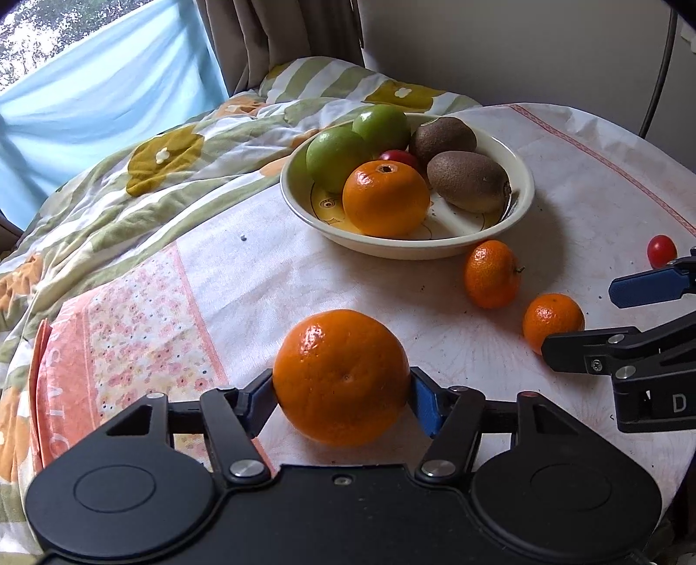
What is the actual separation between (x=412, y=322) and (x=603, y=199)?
25.2 centimetres

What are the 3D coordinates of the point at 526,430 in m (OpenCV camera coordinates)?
(0.049, 0.034, 0.072)

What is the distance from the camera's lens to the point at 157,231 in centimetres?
59.7

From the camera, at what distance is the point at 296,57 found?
964 mm

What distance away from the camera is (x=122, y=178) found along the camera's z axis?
72.6 centimetres

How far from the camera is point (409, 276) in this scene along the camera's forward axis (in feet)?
0.68

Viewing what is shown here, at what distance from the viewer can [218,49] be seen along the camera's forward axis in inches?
34.28

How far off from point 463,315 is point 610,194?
0.804 feet

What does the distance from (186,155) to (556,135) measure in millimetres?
787

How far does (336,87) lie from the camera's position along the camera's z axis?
0.88 metres

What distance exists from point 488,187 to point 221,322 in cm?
20.6

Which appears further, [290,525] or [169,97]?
[169,97]

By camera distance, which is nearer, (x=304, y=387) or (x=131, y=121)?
(x=304, y=387)

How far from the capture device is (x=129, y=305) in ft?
0.76

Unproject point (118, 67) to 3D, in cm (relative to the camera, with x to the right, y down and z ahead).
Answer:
(-90.0, -94.4, 79.9)

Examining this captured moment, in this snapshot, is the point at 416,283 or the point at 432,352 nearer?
the point at 432,352

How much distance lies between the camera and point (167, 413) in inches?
3.25

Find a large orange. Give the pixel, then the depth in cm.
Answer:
[342, 376], 11.8 cm
